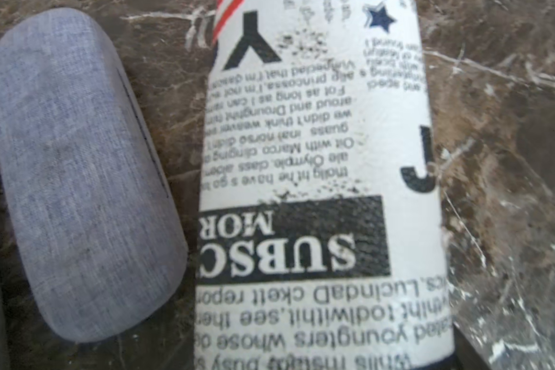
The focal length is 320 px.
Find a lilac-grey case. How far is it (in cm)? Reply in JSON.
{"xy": [81, 172], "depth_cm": 14.2}
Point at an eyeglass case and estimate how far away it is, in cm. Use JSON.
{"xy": [316, 162], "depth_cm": 7.4}
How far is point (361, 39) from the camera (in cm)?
8.2
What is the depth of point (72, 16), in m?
0.170
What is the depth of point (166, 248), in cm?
14.1
